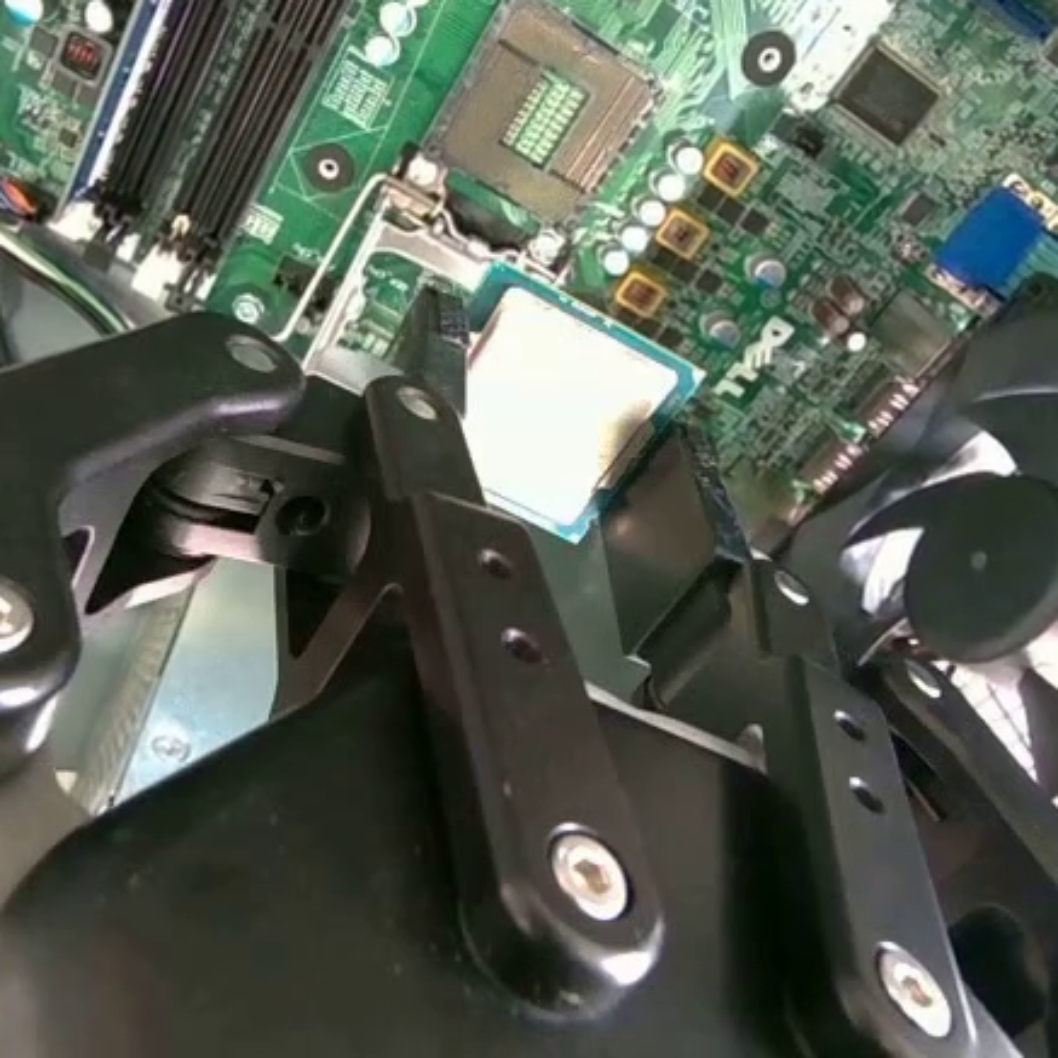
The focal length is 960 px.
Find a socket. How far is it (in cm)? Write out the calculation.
Position in the image: (543, 115)
Edges: (497, 193), (591, 34)
Size in the image = sqrt((591 - 497)^2 + (193 - 34)^2) = 185 px
True size ≈ 4.1 cm
Distance = focal length * true size / size in the image = 960 * 4.1 / 185 = 21.3 cm
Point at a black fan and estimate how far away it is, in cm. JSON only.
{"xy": [1018, 560], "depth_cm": 16.7}
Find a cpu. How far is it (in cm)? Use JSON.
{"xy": [558, 403], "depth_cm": 15.2}
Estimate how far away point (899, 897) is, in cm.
7.5
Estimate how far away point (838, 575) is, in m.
0.216
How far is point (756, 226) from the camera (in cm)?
24.0
